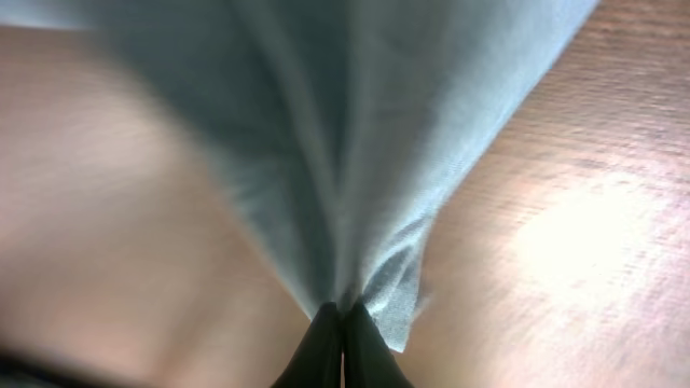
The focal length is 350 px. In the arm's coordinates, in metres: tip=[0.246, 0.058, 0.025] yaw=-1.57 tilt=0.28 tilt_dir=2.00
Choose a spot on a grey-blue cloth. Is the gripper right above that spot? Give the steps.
Grey-blue cloth: at (346, 98)
Where the gripper would land: (363, 254)
Error right in the picture: about -0.007 m
Error up in the picture: about 0.051 m
Picture right, in the arm's axes = (cos(yaw), sin(yaw)) = (cos(-1.57), sin(-1.57)) = (0.001, -1.000)
Picture up, in the arm's axes = (-sin(yaw), cos(yaw)) = (1.000, 0.001)
Move = error right * picture right + error up * picture up = -0.007 * (0.001, -1.000) + 0.051 * (1.000, 0.001) = (0.051, 0.007) m
New position = tip + move = (0.246, 0.058) + (0.051, 0.007) = (0.297, 0.065) m
Distance to move = sqrt(0.051^2 + 0.007^2) = 0.051 m
Lined up (within 0.02 m)? 0.051 >= 0.02, so no
